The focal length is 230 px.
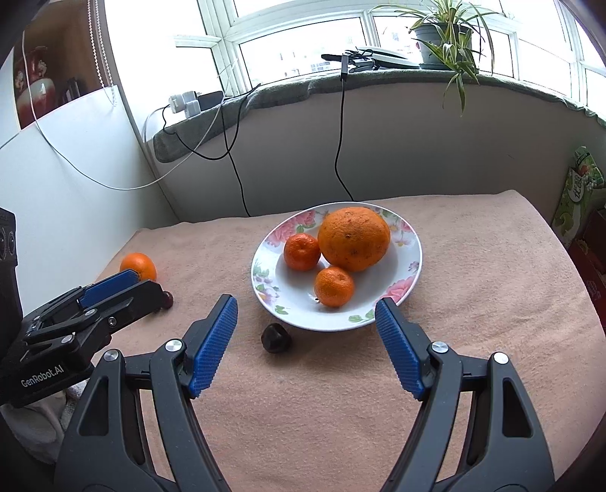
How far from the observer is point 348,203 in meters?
0.298

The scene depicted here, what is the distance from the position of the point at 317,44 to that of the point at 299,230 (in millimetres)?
1121

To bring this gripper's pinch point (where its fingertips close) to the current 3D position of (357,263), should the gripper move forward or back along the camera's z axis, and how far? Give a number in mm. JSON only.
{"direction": "forward", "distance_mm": 85}

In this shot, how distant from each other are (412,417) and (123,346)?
344 mm

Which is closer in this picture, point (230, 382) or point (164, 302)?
point (230, 382)

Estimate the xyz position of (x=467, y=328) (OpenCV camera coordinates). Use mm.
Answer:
(146, 80, 161)

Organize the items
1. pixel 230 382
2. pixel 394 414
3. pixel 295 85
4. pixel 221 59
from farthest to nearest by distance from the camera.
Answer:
pixel 221 59 → pixel 295 85 → pixel 230 382 → pixel 394 414

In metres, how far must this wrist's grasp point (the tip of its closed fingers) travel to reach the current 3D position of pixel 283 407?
0.102

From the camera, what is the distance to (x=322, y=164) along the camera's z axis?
1.489ft

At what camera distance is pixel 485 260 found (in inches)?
8.17

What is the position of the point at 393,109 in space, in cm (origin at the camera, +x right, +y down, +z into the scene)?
(16.6, -24.2, 36.4)

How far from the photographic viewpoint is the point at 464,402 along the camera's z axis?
0.370 ft

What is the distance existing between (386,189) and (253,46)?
108.6 centimetres

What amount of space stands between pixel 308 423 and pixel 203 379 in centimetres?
12.1

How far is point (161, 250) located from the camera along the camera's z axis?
384mm

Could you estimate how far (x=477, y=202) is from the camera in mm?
283

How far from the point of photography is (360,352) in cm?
17.8

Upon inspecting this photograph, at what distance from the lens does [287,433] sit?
132mm

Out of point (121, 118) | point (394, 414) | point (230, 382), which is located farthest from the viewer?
point (121, 118)

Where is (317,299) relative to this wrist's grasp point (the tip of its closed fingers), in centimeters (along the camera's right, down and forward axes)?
(1.2, 2.4, 9.7)

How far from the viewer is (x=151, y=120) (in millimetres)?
488

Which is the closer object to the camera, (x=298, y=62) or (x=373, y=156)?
(x=373, y=156)

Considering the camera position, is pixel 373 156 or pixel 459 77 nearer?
pixel 459 77

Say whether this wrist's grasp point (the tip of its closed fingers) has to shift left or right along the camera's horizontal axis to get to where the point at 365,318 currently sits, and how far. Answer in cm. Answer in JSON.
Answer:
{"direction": "right", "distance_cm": 4.7}

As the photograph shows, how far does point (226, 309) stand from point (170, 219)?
2.074ft

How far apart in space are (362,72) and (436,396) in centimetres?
46.1

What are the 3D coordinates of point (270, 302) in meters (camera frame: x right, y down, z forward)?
(-0.031, 0.058, 0.209)
